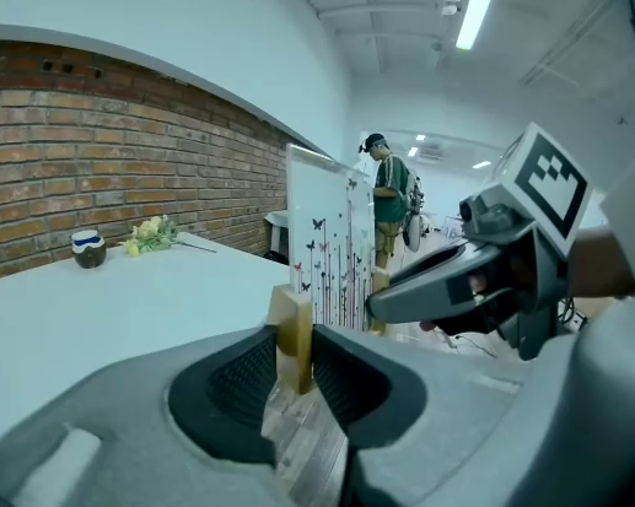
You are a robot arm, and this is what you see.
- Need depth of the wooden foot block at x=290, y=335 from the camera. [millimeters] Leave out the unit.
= 106
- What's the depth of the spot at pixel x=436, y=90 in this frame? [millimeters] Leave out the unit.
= 1973
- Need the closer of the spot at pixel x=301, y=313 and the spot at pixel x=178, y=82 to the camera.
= spot at pixel x=301, y=313
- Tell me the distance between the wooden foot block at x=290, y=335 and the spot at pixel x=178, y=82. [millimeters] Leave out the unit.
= 1043
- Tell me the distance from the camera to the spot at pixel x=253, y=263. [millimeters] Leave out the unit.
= 531
